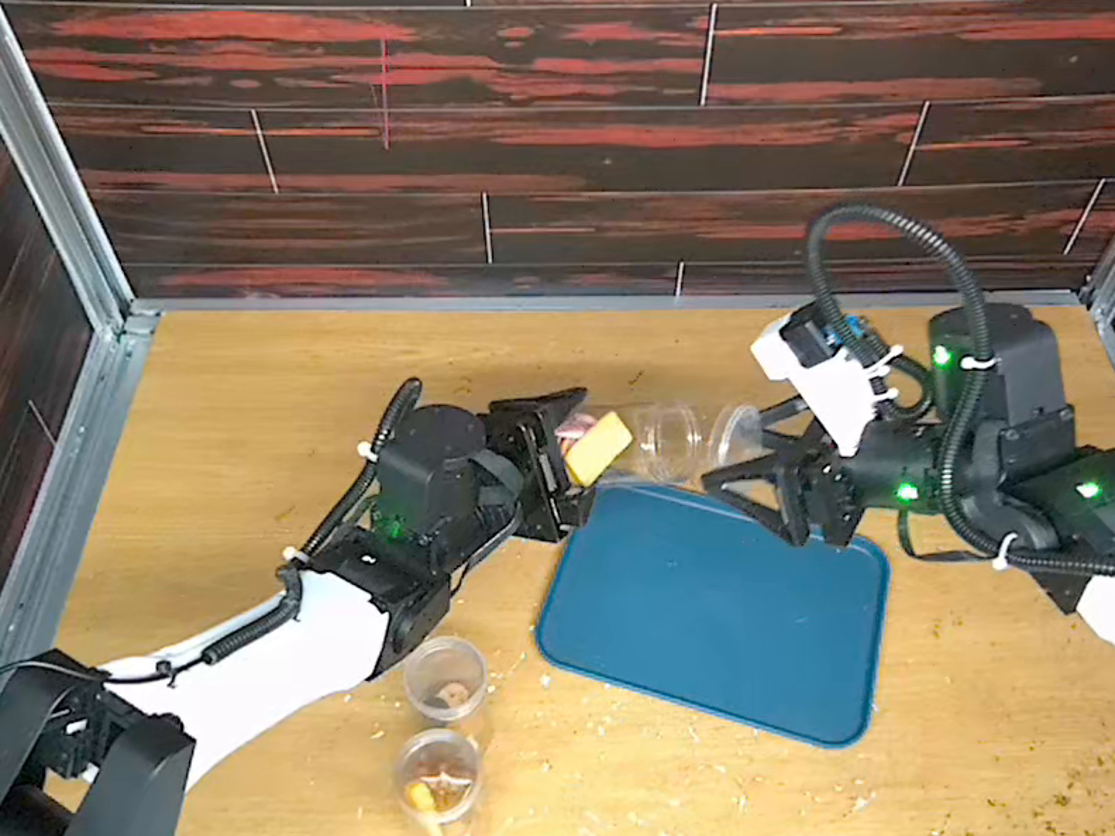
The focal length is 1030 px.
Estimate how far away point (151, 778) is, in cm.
44.1
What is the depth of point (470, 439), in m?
0.666
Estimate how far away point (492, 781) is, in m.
0.877
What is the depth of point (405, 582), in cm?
66.2
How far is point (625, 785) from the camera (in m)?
0.873
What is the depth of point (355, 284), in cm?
124.2
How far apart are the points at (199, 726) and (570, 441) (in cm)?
37.8
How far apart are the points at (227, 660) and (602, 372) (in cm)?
69.5
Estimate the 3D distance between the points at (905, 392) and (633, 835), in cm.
44.7
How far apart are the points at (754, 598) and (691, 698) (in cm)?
11.9
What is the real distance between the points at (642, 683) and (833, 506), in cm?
34.2
